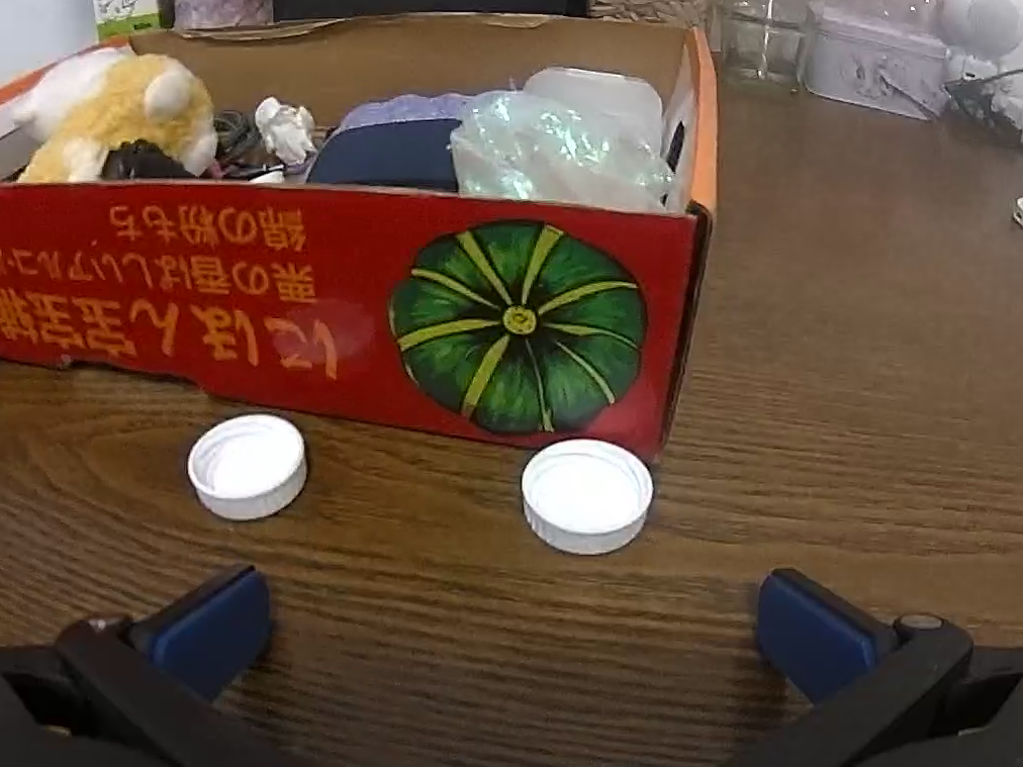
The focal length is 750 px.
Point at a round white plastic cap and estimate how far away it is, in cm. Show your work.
Position in the image: (590, 493)
Opposite edges: (523, 497), (652, 497)
Apparent size = 652 - 523 = 129 px
Physical size ≈ 3.0 cm
Distance from the camera = focal length * physical size / apparent size = 750 * 3.0 / 129 = 17.4 cm
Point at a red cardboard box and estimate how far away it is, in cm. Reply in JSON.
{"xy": [494, 319], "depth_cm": 16.9}
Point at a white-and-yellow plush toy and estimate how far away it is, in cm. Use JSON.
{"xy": [96, 101], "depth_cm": 25.1}
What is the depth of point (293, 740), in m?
0.131
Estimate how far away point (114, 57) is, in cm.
28.5
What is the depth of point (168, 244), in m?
0.174
